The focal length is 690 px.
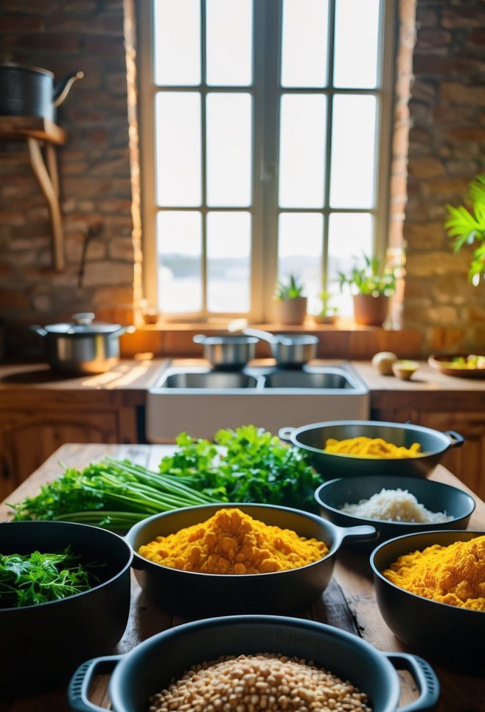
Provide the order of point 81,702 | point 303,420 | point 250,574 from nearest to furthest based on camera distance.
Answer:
point 81,702
point 250,574
point 303,420

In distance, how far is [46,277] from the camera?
350 cm

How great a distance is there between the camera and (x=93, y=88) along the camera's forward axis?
3383 millimetres

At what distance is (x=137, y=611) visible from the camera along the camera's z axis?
3.68 ft

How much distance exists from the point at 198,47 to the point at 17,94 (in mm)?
1054

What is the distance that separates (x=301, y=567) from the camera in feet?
3.40

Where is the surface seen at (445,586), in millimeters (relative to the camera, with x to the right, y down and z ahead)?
(293, 333, 982)

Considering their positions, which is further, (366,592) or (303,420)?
(303,420)

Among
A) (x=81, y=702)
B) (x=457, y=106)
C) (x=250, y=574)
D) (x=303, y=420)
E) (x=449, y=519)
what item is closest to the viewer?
(x=81, y=702)

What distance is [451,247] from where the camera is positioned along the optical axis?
3486mm

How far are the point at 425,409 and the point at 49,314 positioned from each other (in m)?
1.92

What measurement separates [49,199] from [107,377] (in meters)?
0.94

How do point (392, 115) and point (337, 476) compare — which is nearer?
point (337, 476)

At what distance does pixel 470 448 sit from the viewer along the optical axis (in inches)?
114

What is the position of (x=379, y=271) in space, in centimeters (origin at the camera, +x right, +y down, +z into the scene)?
(75, -45, 375)

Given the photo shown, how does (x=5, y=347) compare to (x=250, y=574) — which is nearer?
(x=250, y=574)

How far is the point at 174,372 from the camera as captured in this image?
10.6 feet

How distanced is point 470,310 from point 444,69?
3.86 feet

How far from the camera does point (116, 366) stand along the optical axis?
10.9ft

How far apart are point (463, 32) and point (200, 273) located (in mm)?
1747

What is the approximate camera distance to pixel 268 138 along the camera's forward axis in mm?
3656

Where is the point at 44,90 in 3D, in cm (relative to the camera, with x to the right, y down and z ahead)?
(-86, -115, 306)

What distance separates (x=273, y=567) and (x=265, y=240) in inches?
112
